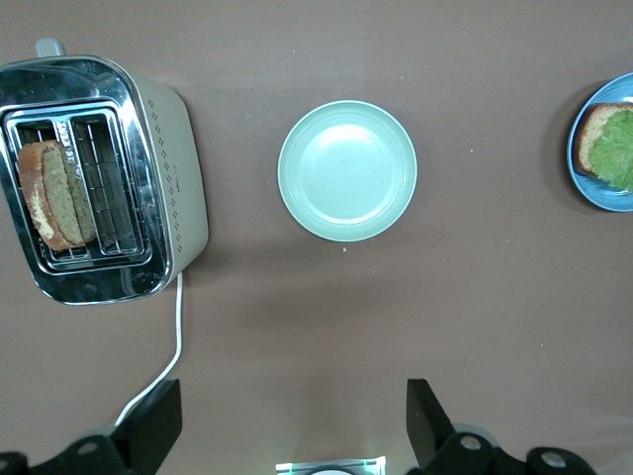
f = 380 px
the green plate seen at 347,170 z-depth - 0.562 m
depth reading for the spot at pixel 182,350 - 0.626 m
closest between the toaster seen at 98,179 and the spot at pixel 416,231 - the toaster seen at 98,179
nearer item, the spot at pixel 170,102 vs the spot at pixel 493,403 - the spot at pixel 170,102
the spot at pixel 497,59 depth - 0.541 m
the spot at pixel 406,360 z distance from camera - 0.643 m
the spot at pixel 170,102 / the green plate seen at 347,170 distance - 0.252 m
